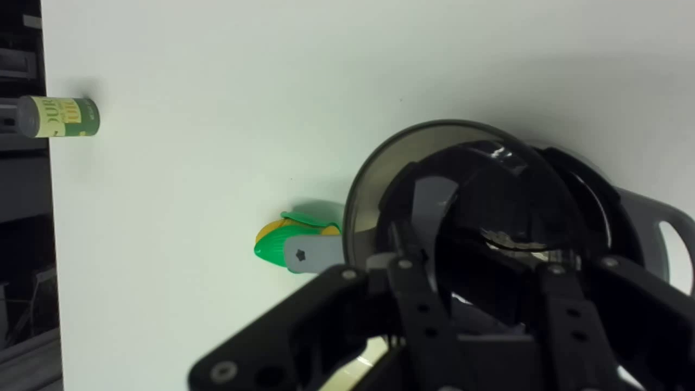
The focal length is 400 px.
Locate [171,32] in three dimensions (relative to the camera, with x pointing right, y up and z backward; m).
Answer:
(-0.171, 0.158, -0.384)

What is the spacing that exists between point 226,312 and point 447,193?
0.318m

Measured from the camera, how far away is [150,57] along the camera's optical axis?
0.405 meters

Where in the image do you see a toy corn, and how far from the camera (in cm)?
[272,244], 30.1 cm

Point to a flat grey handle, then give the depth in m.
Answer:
(314, 253), 0.253 m

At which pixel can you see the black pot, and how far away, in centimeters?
[589,184], 17.9 centimeters

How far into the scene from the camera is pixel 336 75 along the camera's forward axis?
30.4 centimetres

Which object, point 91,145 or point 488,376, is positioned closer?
point 488,376

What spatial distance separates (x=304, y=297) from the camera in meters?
0.109

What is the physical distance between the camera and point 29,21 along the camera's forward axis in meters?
1.874

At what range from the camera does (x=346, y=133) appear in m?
0.308

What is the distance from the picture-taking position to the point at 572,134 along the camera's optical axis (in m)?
0.234

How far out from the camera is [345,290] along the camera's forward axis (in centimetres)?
11.2

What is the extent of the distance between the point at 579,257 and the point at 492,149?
0.053 meters

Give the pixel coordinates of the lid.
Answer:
[374, 174]

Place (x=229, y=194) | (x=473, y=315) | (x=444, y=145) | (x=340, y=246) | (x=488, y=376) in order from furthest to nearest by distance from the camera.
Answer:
(x=229, y=194) → (x=340, y=246) → (x=444, y=145) → (x=473, y=315) → (x=488, y=376)

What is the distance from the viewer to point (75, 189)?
1.704 feet

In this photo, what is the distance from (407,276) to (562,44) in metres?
0.189

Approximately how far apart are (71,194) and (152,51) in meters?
0.253

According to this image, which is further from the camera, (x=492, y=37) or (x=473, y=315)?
(x=492, y=37)

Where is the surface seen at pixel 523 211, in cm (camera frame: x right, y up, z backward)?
(7.1, -0.6, -16.1)
